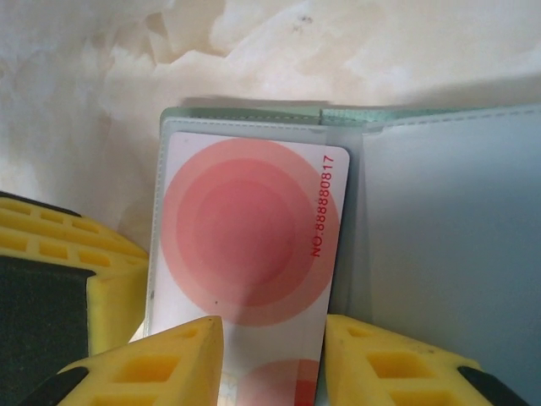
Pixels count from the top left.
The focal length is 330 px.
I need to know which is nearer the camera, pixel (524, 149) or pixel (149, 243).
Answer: The nearer one is pixel (524, 149).
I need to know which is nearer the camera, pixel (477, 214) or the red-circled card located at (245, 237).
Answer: The nearer one is pixel (477, 214).
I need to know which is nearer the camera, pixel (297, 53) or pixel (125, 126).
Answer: The nearer one is pixel (297, 53).
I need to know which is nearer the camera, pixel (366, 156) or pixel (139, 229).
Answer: The nearer one is pixel (366, 156).
